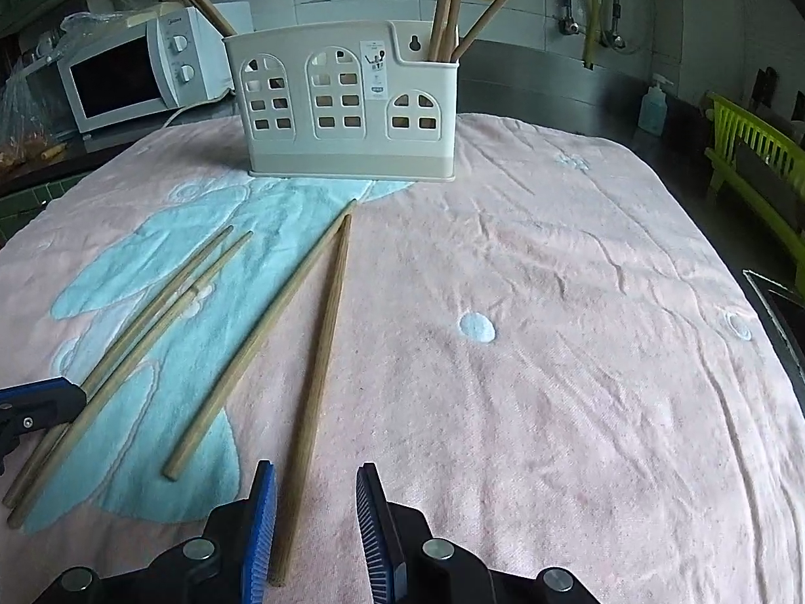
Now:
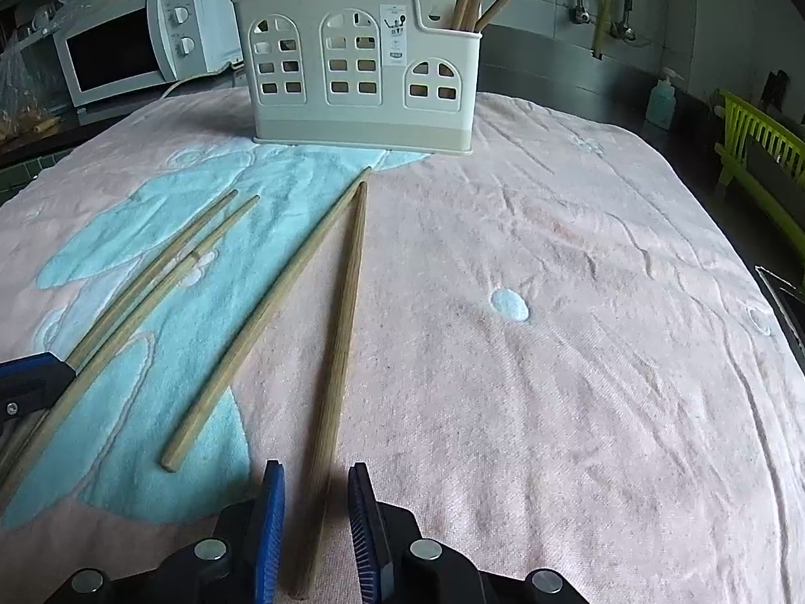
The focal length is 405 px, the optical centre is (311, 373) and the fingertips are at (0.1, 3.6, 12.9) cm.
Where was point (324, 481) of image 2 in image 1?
[301, 489]
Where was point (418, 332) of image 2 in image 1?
[389, 356]
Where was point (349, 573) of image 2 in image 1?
[321, 566]
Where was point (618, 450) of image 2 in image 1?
[574, 459]
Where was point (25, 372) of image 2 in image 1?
[41, 392]
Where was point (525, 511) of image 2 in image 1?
[480, 514]
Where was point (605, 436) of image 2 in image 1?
[562, 446]
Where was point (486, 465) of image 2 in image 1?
[444, 473]
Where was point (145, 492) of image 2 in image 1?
[151, 498]
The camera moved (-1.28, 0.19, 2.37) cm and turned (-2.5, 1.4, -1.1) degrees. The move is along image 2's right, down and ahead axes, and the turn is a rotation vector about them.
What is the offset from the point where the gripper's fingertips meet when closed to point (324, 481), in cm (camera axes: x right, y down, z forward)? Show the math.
In image 1: (301, 489)
Lens distortion: small
Without the rotation = (301, 489) rotated by (2.5, -1.4, 1.1) degrees = (289, 470)
Parallax in x = 289 - 324 = -35 px
Pixels from centre = 289 - 311 = -22 px
Depth = (focal length * move right - pixels from centre * move ahead) / parallax = (405 * (-1.28) - (-22) * 2.37) / (-35) = (-518.4 - (-52.14)) / (-35) = -466.26 / (-35) = 13.3 cm
Right of the camera = (x - centre x) * depth / focal length = (324 - 311) * 13.3 / 405 = 0.4 cm
Down from the camera = (y - centre y) * depth / focal length = (481 - 373) * 13.3 / 405 = 3.5 cm
From the fingertips = (right, down, depth) - fingertips = (0.4, 3.5, 13.3) - (0.1, 3.6, 12.9) = (0.3, -0.1, 0.4) cm
Between the fingers? yes
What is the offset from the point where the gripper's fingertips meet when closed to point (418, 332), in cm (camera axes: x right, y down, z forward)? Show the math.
In image 1: (389, 356)
Lens distortion: small
Without the rotation = (389, 356) rotated by (2.5, -1.4, 1.1) degrees = (379, 340)
Parallax in x = 379 - 418 = -39 px
Pixels from centre = 379 - 311 = 68 px
Depth = (focal length * move right - pixels from centre * move ahead) / parallax = (405 * (-1.28) - 68 * 2.37) / (-39) = (-518.4 - 161.16) / (-39) = -679.56 / (-39) = 17.4 cm
Right of the camera: about 4.8 cm
Down from the camera: about -1.8 cm
From the fingertips = (right, down, depth) - fingertips = (4.8, -1.8, 17.4) - (0.1, 3.6, 12.9) = (4.7, -5.4, 4.5) cm
Between the fingers? no
